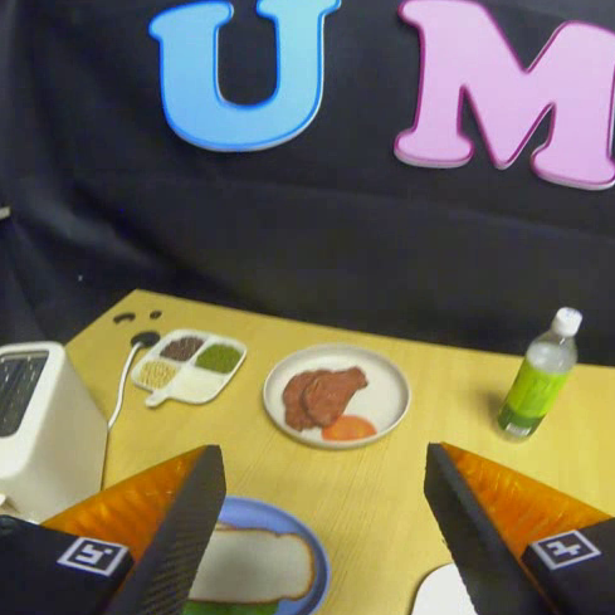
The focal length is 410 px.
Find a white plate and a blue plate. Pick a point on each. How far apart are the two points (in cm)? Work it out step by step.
White plate: pixel (381, 400), depth ~ 56.9 cm
Blue plate: pixel (247, 513), depth ~ 37.3 cm
Gap across the image ~ 18.6 cm
Depth gap = 56.9 - 37.3 = 19.6 cm
Distance = sqrt(gap across the image**2 + depth gap**2) = sqrt(18.6**2 + 19.6**2) = 27.0 cm
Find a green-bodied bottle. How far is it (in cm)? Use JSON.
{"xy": [548, 359], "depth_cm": 41.2}
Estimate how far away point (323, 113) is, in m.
0.583
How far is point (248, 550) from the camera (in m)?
0.332
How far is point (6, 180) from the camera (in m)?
0.745
